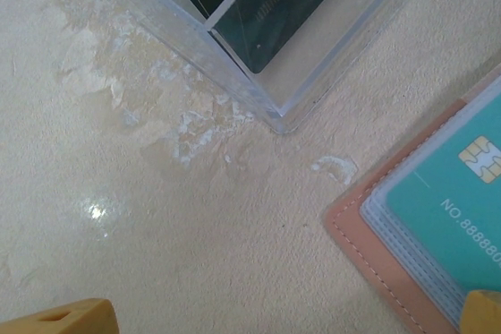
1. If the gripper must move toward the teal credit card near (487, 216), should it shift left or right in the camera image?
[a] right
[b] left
[a] right
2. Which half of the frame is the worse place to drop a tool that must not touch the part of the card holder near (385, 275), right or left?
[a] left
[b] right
[b] right
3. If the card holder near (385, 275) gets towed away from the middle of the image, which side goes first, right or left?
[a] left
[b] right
[b] right
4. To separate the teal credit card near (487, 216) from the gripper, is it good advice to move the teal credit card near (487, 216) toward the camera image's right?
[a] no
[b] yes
[b] yes
